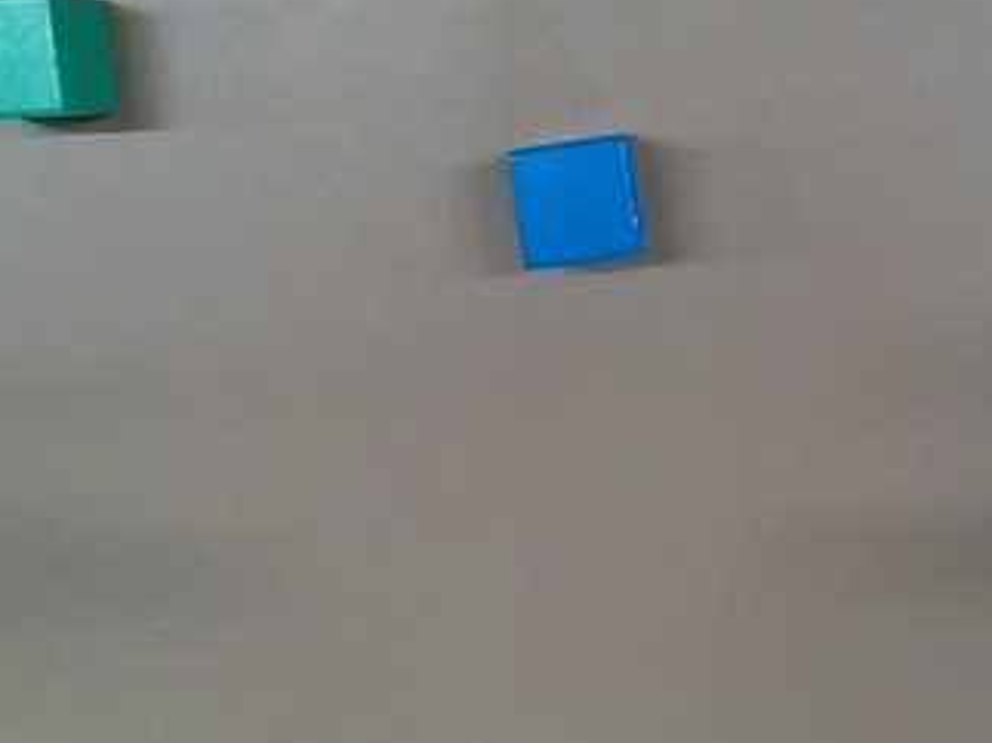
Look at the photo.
Suppose the picture is reflected across a vertical line. Would the blue block at (571, 205) then sit to the right or left of the green cube at (26, 57)? Left
If the blue block at (571, 205) is tapped gently on its right side as the camera sees it, so it shifts a bit, are the green cube at (26, 57) and the blue block at (571, 205) closer together or further apart afterwards? Closer together
Using the usual image convention with the origin at the top-left corner, which has a greater row index: the green cube at (26, 57) or the blue block at (571, 205)? The blue block
